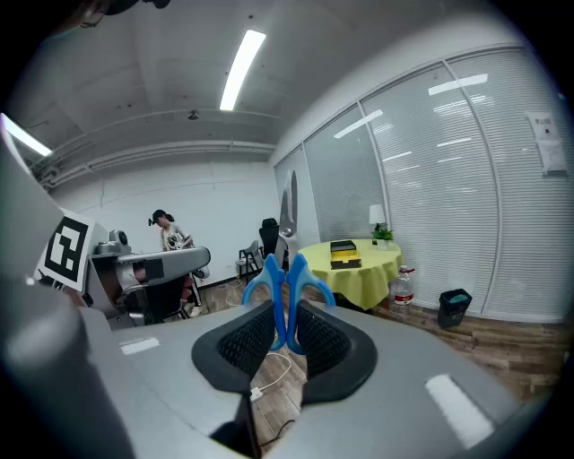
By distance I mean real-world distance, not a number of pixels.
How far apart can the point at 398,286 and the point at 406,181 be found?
1.04 metres

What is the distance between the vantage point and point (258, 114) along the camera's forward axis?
190.7 centimetres

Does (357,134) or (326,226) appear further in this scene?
(326,226)

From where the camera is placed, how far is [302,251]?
4.783ft

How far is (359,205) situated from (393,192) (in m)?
0.44

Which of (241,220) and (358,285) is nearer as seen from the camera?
(358,285)

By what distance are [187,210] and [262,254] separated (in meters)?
1.78

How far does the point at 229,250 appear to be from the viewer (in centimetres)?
272.0

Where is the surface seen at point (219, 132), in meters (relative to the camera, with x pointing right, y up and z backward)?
(-1.460, 2.110, -2.350)

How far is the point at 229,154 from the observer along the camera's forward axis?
274.7 cm

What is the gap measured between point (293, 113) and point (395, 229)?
2.56 m

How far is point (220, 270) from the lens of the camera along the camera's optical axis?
2607mm

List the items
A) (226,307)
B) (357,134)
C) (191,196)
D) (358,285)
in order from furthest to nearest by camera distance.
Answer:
(191,196) > (226,307) > (357,134) > (358,285)

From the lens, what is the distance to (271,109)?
7.732 feet

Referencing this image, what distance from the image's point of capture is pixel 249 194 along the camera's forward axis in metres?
2.96

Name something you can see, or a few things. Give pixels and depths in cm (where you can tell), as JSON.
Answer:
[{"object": "container", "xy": [344, 254], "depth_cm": 102.1}, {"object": "scissors", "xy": [295, 285]}]

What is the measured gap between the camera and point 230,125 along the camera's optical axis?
2404 mm

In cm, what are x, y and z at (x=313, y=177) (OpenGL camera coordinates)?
(41.9, 85.6, -209.7)
